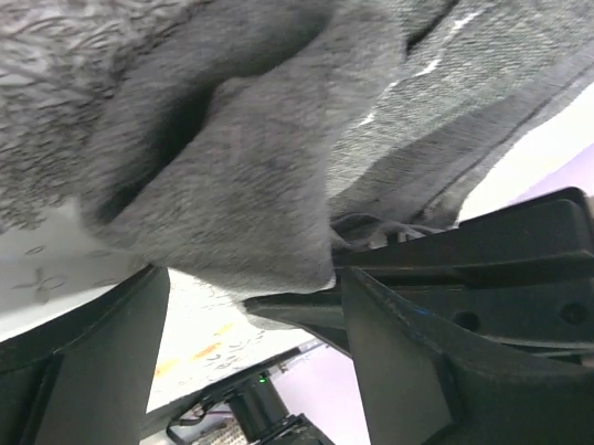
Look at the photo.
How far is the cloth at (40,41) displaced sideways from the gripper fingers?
3.1 centimeters left
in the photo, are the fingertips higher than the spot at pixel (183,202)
no
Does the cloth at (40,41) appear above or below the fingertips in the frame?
above
